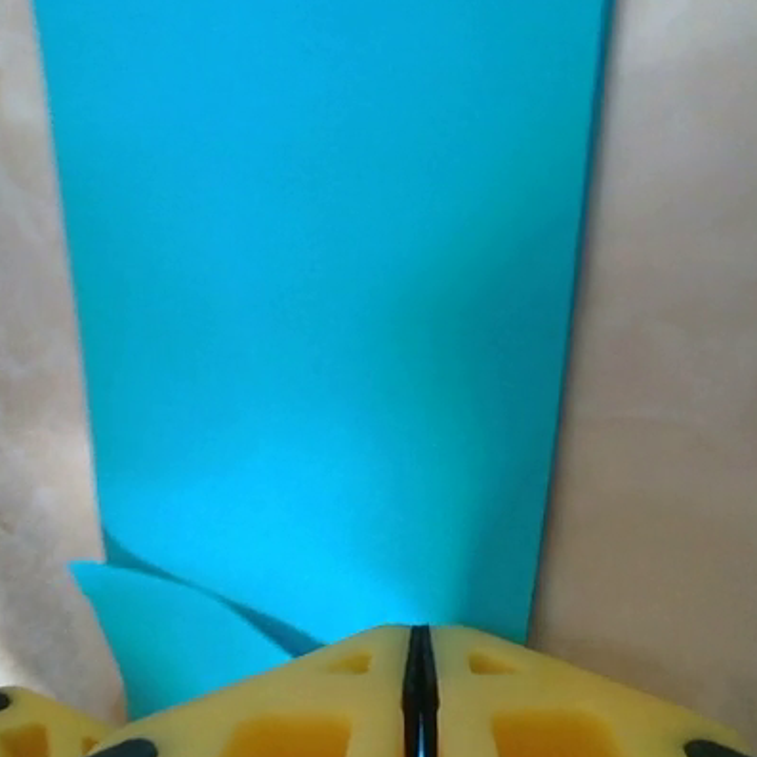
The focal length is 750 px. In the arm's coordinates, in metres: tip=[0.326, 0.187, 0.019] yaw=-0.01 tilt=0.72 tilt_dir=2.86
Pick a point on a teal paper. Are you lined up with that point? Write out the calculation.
Teal paper: at (323, 132)
Going straight down, the gripper lands at: (464, 629)
Error right in the picture: about -0.021 m
Error up in the picture: about 0.063 m
Picture right, in the arm's axes = (cos(yaw), sin(yaw)) = (cos(-0.01), sin(-0.01)) = (1.000, -0.010)
Picture up, in the arm's axes = (-sin(yaw), cos(yaw)) = (0.010, 1.000)
Move = error right * picture right + error up * picture up = -0.021 * (1.000, -0.010) + 0.063 * (0.010, 1.000) = (-0.020, 0.063) m
Target = tip + move = (0.326, 0.187) + (-0.020, 0.063) = (0.306, 0.250) m
Length of the move = sqrt((-0.020)^2 + 0.063^2) = 0.066 m
Lined up (within 0.02 m)? 0.066 >= 0.02, so no
